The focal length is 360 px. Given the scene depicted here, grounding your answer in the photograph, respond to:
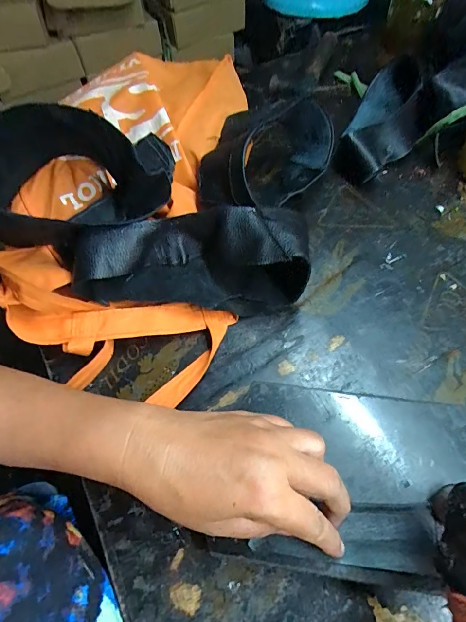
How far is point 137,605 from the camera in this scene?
0.256 meters

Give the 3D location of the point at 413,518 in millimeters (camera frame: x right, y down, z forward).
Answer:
(128, 147, 256)

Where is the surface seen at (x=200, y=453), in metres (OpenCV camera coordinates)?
(-0.020, 0.086, 0.219)

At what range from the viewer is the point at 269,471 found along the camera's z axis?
211 mm

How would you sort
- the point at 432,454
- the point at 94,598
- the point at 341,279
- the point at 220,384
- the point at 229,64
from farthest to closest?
1. the point at 229,64
2. the point at 341,279
3. the point at 220,384
4. the point at 432,454
5. the point at 94,598

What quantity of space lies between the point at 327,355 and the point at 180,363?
0.471 ft

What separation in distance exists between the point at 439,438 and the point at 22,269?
0.403 meters

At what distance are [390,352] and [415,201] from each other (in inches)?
8.57

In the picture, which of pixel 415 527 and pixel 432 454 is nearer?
pixel 415 527

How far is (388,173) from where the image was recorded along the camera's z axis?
476 mm

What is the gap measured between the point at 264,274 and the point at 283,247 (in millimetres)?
31

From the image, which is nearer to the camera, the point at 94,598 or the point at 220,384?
the point at 94,598

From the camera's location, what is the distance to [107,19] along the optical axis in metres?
0.772

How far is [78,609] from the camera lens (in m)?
0.229

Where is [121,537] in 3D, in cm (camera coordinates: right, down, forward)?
(-8.7, 17.6, 28.0)

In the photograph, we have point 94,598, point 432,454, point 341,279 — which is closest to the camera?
point 94,598

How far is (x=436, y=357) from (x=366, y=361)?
6.6 centimetres

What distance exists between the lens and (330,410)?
301 millimetres

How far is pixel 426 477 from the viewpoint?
0.271m

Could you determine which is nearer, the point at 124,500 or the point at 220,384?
the point at 124,500

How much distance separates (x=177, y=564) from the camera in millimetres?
268

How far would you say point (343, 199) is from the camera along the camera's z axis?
45.5 cm

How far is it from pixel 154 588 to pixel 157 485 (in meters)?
0.110
